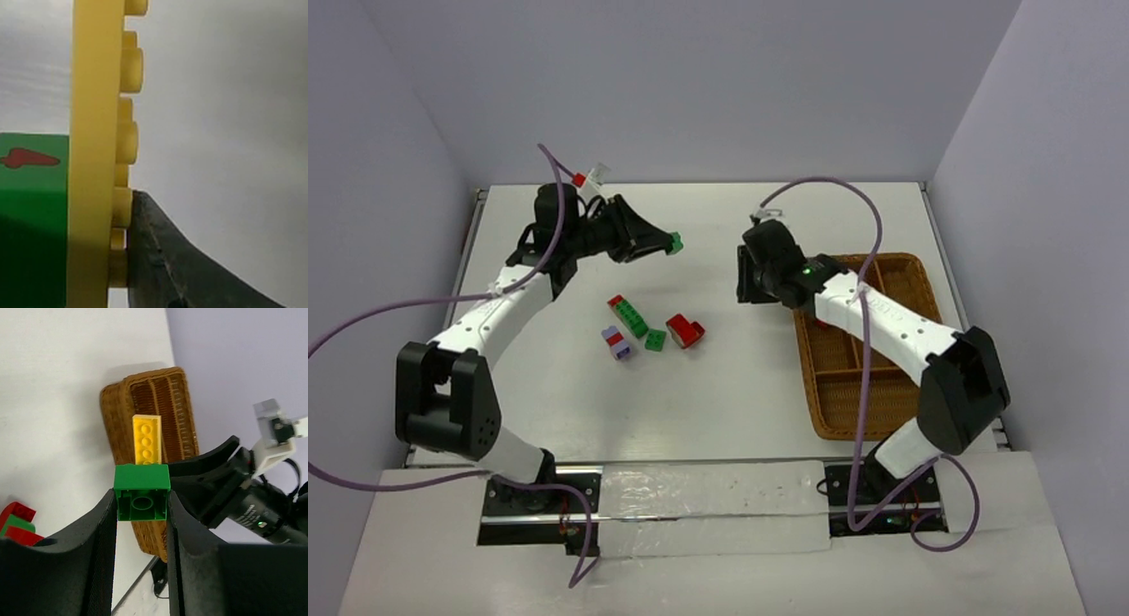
checking depth order, the green brick at [23, 242] or the point at [296, 163] nearer the camera?
Answer: The green brick at [23, 242]
What's the straight distance from the point at [219, 216] over to the point at [153, 261] (centimetres)?
Answer: 19.4 centimetres
Let me know the depth of the long yellow lego plate at [104, 42]. Use centimetres.
Answer: 11.4 centimetres
Out of the point at [16, 136] and the point at [219, 216], which is closer in?
Answer: The point at [16, 136]
closest to cam between the point at [294, 202] and the point at [77, 41]?
Answer: The point at [77, 41]
Compute the depth of the point at [176, 108] in camera coordinates. Use centimetres.
Answer: 28.4 centimetres
